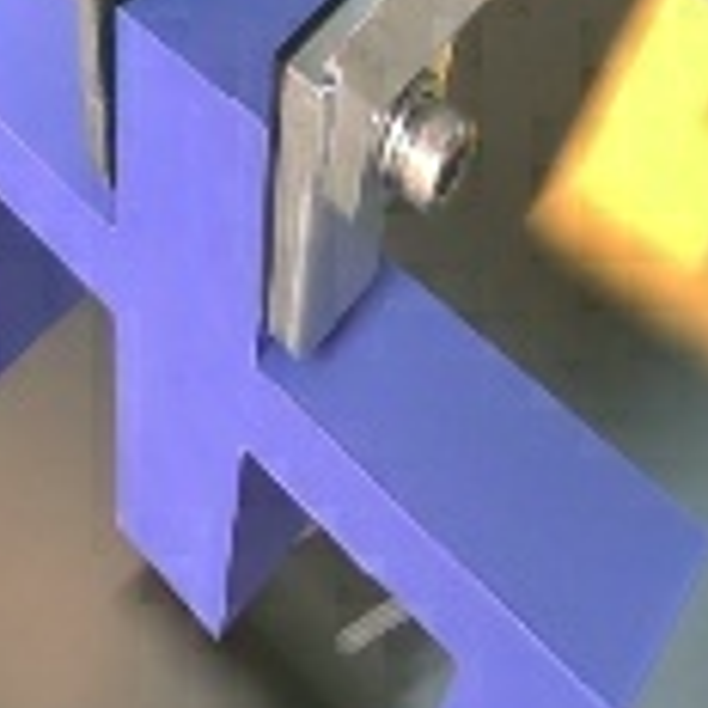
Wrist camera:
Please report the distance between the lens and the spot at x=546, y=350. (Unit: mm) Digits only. 427
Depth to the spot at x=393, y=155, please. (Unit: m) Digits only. 0.116
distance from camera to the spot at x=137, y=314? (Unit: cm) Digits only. 15.8
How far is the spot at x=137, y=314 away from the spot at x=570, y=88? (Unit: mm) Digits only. 312
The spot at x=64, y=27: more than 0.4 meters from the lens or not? No
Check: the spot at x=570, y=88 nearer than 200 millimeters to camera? No
